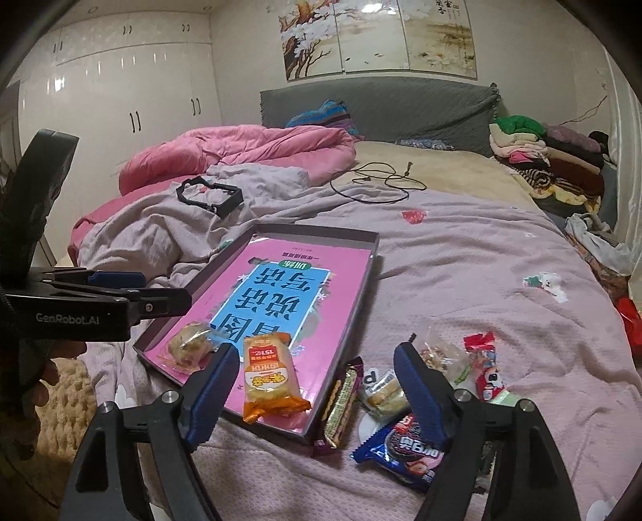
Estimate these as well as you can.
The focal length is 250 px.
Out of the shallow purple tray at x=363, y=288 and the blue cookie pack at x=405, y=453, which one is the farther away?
shallow purple tray
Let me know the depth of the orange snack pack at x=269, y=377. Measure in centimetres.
18.2
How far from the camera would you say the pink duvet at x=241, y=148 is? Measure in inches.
34.2
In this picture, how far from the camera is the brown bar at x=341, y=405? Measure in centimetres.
17.3
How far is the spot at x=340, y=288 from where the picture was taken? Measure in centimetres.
31.5
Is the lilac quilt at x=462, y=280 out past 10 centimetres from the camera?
yes
